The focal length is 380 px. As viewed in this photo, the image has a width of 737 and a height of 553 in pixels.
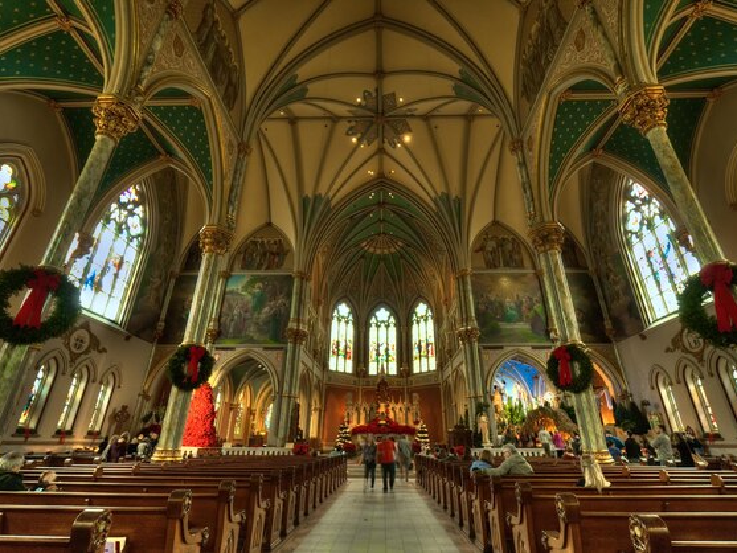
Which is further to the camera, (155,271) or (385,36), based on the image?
(155,271)

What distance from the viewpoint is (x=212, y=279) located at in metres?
11.7

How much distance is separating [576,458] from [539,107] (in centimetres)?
1094

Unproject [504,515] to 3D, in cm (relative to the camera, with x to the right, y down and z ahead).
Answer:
(159, 277, 433)

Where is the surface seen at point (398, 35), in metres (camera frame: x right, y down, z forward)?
(1.26, -9.75, 15.25)

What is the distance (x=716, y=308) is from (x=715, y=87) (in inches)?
456

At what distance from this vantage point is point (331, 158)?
69.5 feet

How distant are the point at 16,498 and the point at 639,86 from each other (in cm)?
1099

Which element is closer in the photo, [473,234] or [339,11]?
[339,11]

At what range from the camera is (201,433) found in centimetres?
1671

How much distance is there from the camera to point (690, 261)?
14.1 m

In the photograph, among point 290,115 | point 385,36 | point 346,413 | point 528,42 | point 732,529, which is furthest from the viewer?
point 346,413

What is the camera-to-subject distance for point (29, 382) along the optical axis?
13.8 meters

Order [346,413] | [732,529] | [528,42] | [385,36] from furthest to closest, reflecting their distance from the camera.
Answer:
[346,413], [385,36], [528,42], [732,529]

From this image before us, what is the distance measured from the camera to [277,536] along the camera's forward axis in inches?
227

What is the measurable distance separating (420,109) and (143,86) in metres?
13.4

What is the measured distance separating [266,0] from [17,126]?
9.14 meters

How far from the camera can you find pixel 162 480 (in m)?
4.59

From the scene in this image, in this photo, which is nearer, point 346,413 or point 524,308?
point 524,308

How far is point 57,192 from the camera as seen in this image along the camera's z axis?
14.1 meters

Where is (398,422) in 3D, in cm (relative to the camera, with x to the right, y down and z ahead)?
(234, 1093, 2827)

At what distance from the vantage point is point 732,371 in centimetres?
1278

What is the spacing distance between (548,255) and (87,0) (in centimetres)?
1287
